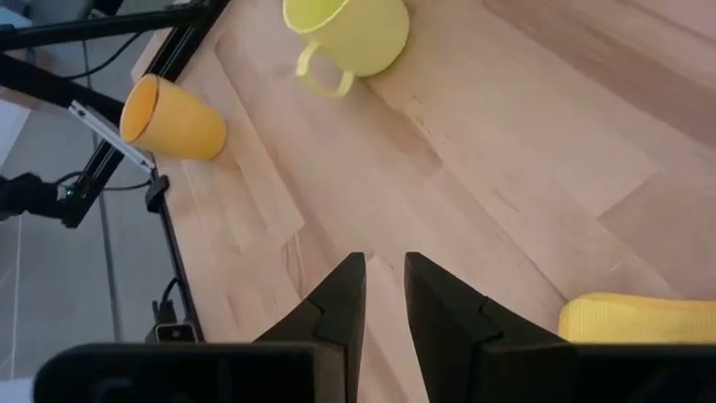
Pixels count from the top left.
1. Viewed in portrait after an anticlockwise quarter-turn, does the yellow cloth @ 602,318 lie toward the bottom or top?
top
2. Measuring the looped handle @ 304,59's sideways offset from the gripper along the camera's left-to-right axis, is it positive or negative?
negative
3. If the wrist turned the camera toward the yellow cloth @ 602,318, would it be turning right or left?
right
